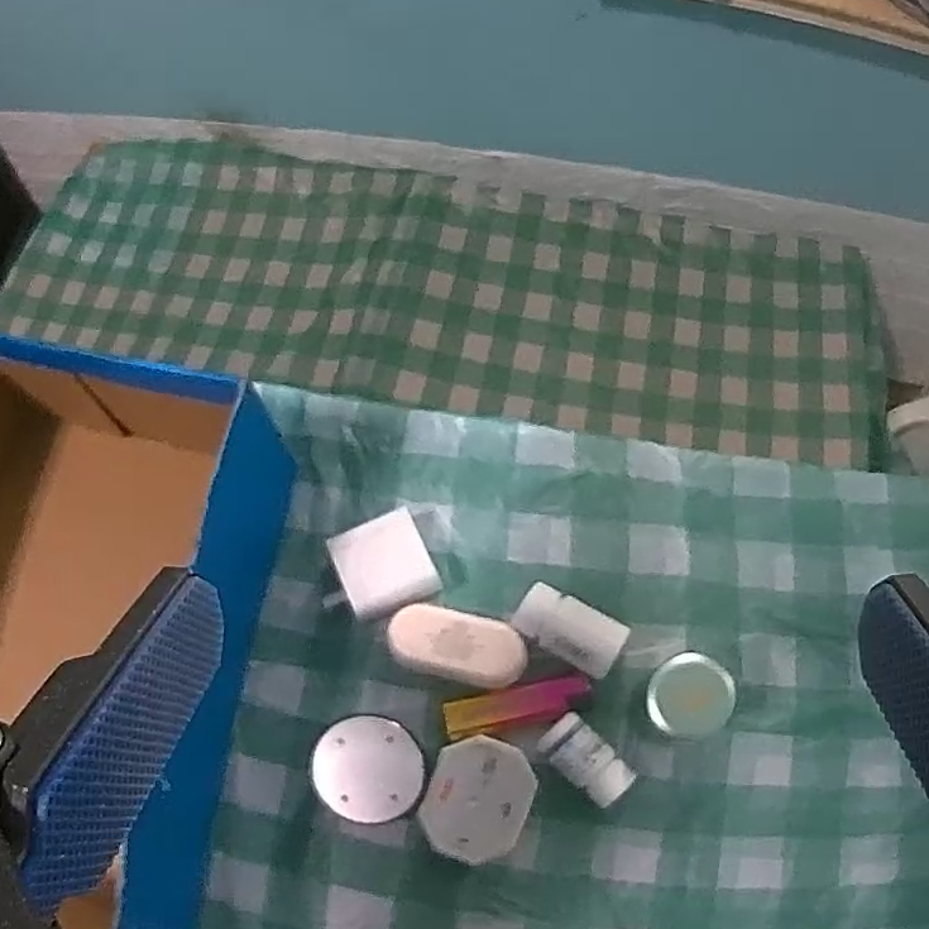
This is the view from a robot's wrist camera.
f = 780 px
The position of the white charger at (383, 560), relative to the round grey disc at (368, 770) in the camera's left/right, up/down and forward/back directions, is 0 cm to the right, 10 cm up and 6 cm forward.
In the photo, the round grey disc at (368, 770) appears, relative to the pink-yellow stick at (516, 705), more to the left.
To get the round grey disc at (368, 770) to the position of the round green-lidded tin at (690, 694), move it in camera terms 16 cm to the right, 5 cm up and 1 cm back.
